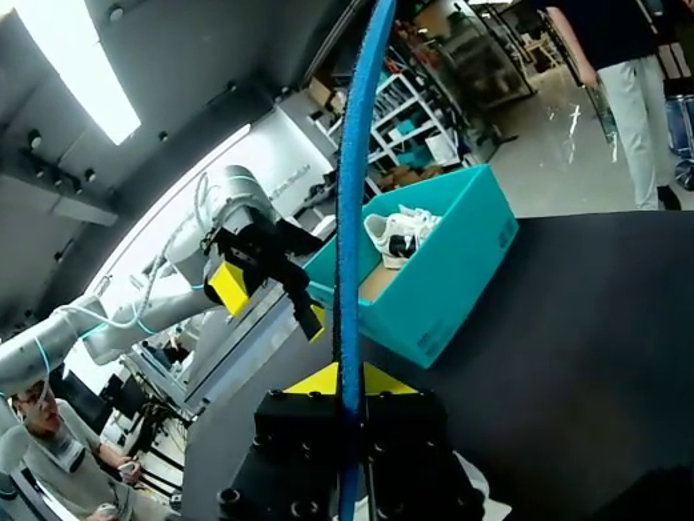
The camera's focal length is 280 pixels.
Question: Estimate the distance between the camera and the point at (585, 235). Measure in metres.
Answer: 0.30 meters

Question: Checking: how far is the point at (585, 235) from the point at (152, 377), in metres?
Answer: 2.37 meters

Question: Which has the larger distance to the camera, the point at (319, 416) or the point at (401, 239)?
Answer: the point at (401, 239)

Question: Determine whether the point at (273, 93) is located at a distance greater than 10 meters from the camera. Write 1 for yes and 0 for no.
Answer: 0

Question: how far between the point at (273, 93) and the point at (401, 239)
Measure in metres.
Answer: 5.00 meters

Question: Tell me the distance from the viewpoint to the point at (176, 175). Measure in metres.
Answer: 3.81 meters

